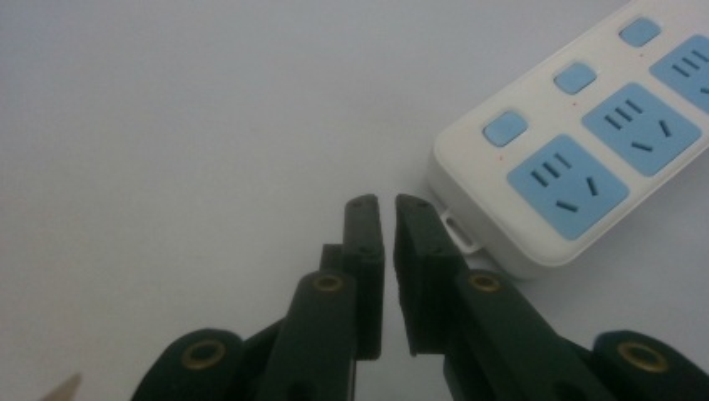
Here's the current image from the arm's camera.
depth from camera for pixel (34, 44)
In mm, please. 227 mm.
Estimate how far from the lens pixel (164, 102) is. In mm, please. 204 mm.
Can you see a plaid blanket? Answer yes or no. No.
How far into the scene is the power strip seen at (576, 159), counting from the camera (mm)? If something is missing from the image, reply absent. 144 mm.
